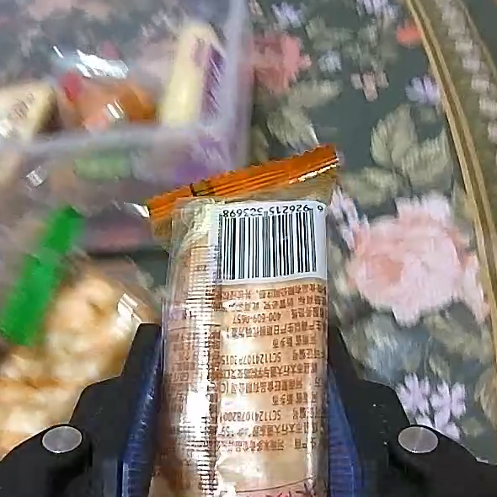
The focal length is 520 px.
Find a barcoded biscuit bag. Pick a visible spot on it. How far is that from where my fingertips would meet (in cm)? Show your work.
Where the fingertips would meet: pixel (237, 360), depth ≈ 12.9 cm
Barcoded biscuit bag: pixel (241, 458), depth ≈ 9.2 cm
Forward = object depth − fingertip depth = 9.2 − 12.9 = -3.7 cm
Right of the fingertips ≈ 0.0 cm
Down from the fingertips ≈ 1.0 cm
Total distance = √(forward² + right² + down²) = √((-3.7)² + 0.0² + 1.0²) = 3.8 cm
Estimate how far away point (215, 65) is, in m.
0.255
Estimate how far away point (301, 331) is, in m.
0.104
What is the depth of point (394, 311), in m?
0.185
